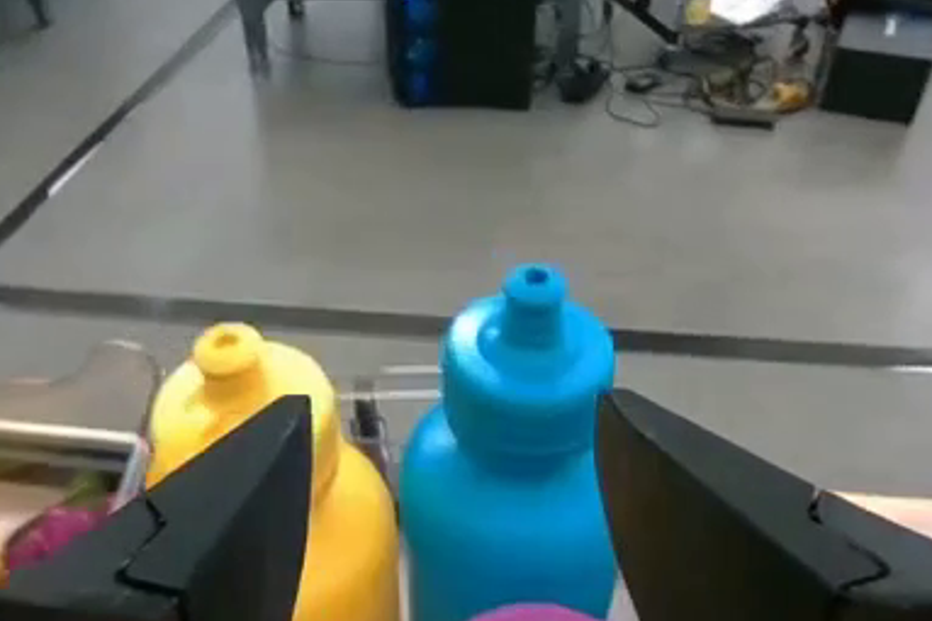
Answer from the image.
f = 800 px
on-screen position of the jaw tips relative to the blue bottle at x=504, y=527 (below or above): Above
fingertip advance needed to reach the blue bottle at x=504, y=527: 89 millimetres
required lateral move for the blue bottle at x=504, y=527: Right
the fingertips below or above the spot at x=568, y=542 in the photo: Above
